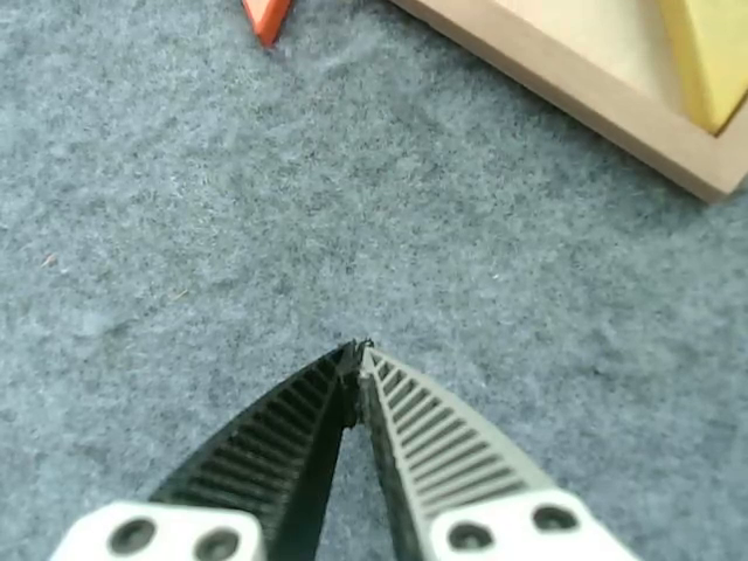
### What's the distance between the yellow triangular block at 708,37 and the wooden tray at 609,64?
2 centimetres

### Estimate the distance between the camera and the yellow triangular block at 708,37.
12 centimetres

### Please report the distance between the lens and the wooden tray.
13 centimetres

